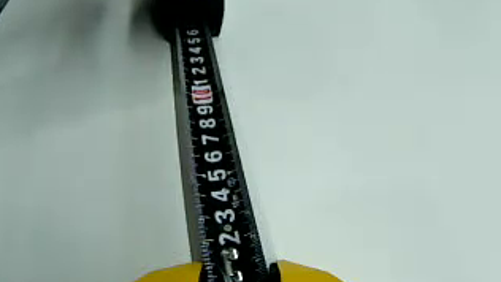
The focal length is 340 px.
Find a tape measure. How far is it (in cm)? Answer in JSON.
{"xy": [221, 213], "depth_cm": 12.2}
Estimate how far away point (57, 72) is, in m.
0.204
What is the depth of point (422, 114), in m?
0.185
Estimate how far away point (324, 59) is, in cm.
21.6
